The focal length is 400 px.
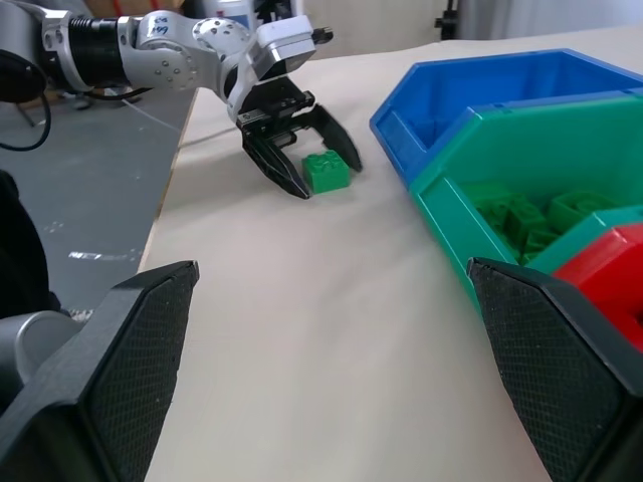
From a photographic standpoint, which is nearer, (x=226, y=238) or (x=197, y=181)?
(x=226, y=238)

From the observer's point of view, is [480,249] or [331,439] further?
[480,249]

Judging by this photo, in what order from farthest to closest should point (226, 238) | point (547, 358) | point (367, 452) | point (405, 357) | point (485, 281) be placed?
point (226, 238), point (405, 357), point (367, 452), point (485, 281), point (547, 358)

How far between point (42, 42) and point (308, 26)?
23.0 centimetres

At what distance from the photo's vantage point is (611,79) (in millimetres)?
293

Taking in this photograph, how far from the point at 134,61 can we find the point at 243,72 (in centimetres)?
11.0

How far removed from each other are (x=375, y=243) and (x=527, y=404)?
7.77 inches

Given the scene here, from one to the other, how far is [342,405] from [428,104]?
0.897 feet

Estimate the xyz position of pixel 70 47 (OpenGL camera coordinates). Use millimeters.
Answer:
(-207, 162, -332)

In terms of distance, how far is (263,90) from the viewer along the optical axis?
0.33 m

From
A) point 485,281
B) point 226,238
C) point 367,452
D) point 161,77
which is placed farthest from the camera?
point 161,77

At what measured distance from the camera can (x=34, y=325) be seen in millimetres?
350

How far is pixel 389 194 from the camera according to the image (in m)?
0.32

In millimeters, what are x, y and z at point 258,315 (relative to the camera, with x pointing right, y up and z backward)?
(-34, -44, -231)

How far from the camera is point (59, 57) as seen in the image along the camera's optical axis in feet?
1.09

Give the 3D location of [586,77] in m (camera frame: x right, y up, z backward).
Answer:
(0.218, 0.131, -0.318)

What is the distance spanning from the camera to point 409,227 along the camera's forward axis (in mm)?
281

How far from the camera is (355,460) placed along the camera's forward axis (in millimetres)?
162

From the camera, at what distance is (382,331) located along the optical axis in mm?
213

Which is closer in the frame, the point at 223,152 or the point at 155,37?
the point at 155,37

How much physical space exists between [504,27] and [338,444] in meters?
1.34

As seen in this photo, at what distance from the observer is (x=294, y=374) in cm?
19.8
